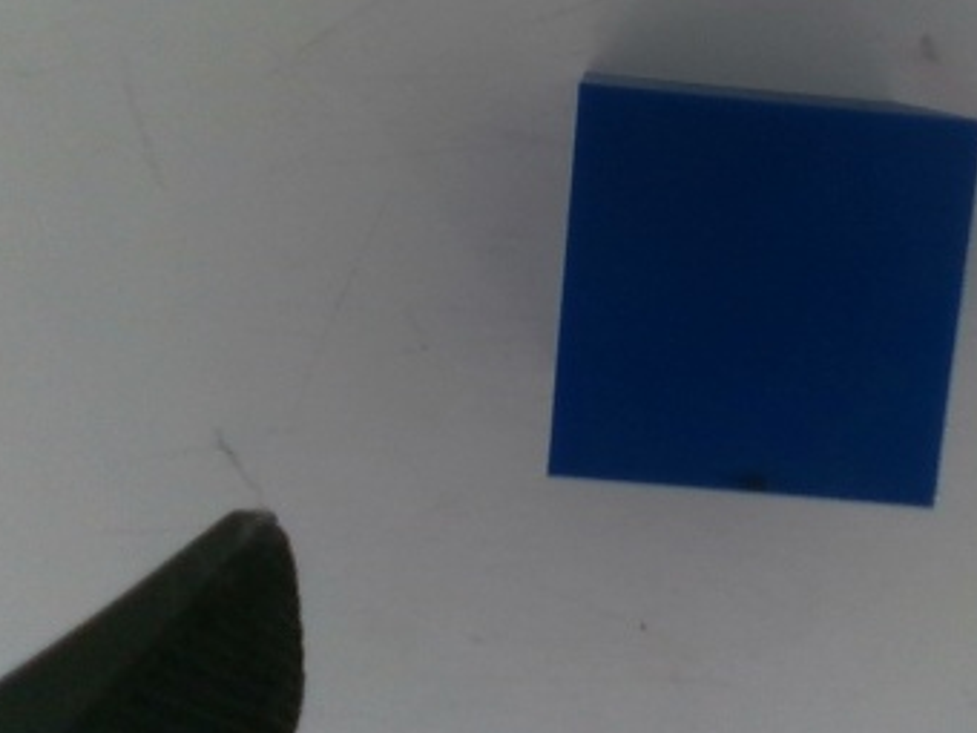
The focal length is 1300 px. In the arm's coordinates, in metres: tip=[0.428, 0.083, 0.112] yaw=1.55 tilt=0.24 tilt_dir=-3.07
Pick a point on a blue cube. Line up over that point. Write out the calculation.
Blue cube: pixel (765, 291)
Going straight down, the gripper lands at: (684, 454)
Gap right in the picture: about 0.010 m
Gap up in the picture: about 0.021 m
Picture right, in the arm's axes = (cos(yaw), sin(yaw)) = (cos(1.55), sin(1.55)) = (0.021, 1.000)
Picture up, in the arm's axes = (-sin(yaw), cos(yaw)) = (-1.000, 0.021)
Move = gap right * picture right + gap up * picture up = 0.010 * (0.021, 1.000) + 0.021 * (-1.000, 0.021) = (-0.021, 0.010) m
Goal = tip + move = (0.428, 0.083) + (-0.021, 0.010) = (0.407, 0.093) m
Length of the move = sqrt((-0.021)^2 + 0.010^2) = 0.023 m
Already lined up (within 0.02 m)? 0.023 >= 0.02, so no
